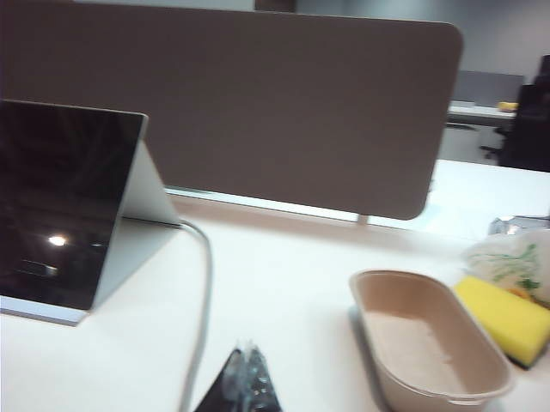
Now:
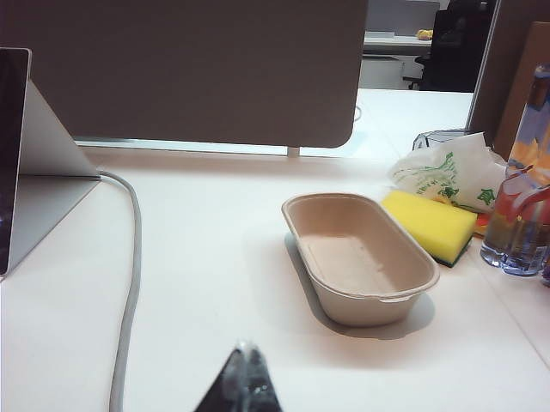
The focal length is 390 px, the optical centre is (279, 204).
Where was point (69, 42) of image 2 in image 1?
[173, 105]
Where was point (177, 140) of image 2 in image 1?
[253, 197]
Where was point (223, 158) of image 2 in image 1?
[294, 218]
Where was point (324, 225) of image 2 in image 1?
[390, 303]
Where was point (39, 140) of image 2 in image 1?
[138, 190]
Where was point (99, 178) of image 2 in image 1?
[180, 227]
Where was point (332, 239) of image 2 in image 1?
[398, 320]
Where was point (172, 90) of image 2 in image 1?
[255, 152]
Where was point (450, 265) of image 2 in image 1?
[526, 368]
